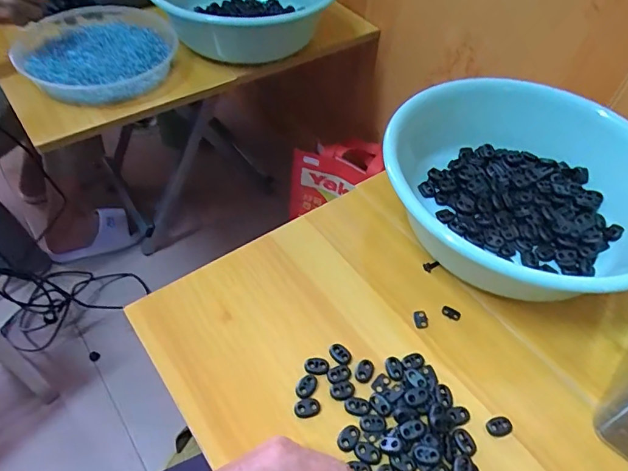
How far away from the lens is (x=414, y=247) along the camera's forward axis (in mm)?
516

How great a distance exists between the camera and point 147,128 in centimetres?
139.9

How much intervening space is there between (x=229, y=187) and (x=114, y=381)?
0.480 metres

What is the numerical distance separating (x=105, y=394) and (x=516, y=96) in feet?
2.747

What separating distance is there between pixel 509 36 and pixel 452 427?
910 mm

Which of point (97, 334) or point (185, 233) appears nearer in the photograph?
point (97, 334)

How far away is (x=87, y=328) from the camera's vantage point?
95.5 cm

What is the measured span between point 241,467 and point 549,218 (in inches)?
16.51

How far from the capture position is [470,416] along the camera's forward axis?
403 mm

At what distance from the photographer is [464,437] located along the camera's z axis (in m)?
0.389

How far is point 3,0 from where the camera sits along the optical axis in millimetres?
600

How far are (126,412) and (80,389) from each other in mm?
116

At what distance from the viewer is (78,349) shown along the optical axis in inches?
37.02

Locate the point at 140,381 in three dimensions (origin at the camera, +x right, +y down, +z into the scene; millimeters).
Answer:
(-315, 265, 847)

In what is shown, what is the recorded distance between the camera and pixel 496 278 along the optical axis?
0.492 metres

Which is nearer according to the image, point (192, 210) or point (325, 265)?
point (325, 265)

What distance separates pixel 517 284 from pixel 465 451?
0.187 m

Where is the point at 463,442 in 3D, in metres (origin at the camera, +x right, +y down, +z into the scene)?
(0.124, 0.172, 0.386)

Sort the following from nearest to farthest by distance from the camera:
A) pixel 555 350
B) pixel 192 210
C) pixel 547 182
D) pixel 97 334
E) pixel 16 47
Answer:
pixel 555 350
pixel 547 182
pixel 16 47
pixel 97 334
pixel 192 210

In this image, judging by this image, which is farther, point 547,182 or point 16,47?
point 16,47

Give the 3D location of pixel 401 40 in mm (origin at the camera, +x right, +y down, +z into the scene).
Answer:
(173, -386, 923)

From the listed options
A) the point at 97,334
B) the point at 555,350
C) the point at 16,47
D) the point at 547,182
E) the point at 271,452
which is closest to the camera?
the point at 271,452

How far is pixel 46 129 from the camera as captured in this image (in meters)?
0.654
